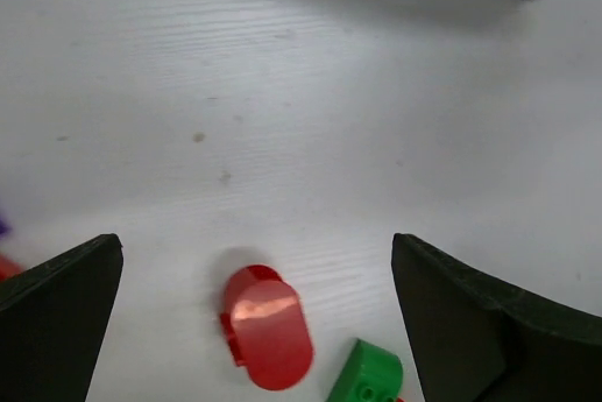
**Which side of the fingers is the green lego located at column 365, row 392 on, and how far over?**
6.2 cm to the right, roughly.

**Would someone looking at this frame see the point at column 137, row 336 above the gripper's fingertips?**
No.

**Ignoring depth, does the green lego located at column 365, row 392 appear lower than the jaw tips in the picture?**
Yes.

